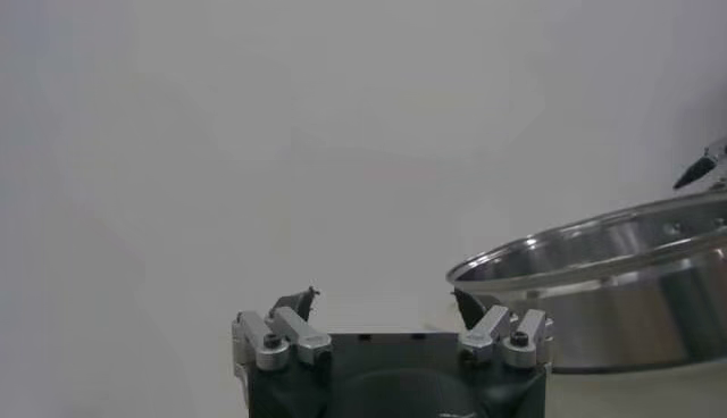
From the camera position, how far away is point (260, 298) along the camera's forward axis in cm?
59.8

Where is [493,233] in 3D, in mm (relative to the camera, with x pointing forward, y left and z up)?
(709, -246, -34)

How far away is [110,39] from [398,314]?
634mm

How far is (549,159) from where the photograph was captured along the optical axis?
2.486 feet

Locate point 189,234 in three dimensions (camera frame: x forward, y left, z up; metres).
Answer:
(0.578, 0.270, -0.030)

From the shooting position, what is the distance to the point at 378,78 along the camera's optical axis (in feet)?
2.208

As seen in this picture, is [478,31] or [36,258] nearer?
[36,258]

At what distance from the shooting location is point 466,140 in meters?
0.712

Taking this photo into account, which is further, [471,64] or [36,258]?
[471,64]

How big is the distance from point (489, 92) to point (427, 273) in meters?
0.374

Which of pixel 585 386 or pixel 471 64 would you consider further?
pixel 471 64

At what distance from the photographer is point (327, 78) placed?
0.648 metres

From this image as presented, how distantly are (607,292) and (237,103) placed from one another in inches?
22.17

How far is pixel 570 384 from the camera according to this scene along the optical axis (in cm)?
26.1

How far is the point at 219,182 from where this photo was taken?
1.947 feet

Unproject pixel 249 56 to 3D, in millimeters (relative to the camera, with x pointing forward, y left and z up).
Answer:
(616, 189, 262)

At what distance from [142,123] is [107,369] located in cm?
36.8

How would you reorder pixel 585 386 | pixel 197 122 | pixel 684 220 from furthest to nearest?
pixel 197 122 > pixel 684 220 > pixel 585 386

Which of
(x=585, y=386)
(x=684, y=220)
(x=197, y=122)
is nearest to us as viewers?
(x=585, y=386)

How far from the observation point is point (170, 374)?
1.821 feet

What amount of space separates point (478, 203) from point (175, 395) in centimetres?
59.7

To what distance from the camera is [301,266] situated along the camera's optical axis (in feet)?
2.028
